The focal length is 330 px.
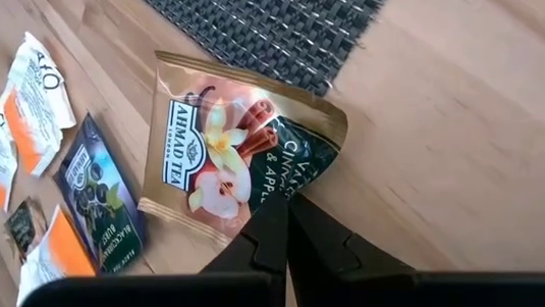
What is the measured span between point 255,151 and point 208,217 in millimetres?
37

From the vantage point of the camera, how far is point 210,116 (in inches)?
4.92

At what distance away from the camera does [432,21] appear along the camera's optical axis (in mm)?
113

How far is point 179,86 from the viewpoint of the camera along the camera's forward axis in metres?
0.128

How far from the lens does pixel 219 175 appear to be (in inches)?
5.02

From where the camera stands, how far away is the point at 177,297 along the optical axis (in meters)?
0.035

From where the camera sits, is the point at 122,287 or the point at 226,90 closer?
the point at 122,287

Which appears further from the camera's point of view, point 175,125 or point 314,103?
point 175,125

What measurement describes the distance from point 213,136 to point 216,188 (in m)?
0.020

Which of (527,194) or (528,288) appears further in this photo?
(527,194)

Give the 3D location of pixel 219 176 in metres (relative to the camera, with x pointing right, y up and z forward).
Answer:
(-0.021, -0.009, 0.127)

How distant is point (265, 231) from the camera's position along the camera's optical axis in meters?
0.076

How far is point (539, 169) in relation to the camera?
0.344 ft

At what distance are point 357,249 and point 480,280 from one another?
33mm

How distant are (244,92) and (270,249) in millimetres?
65

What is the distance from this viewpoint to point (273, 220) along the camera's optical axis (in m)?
0.082

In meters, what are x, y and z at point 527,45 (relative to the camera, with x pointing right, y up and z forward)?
(0.077, 0.033, 0.102)

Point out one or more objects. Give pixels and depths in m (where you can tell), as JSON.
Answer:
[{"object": "dark blue sachet", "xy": [101, 208]}, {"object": "beige sachet", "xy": [231, 157], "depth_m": 0.124}]
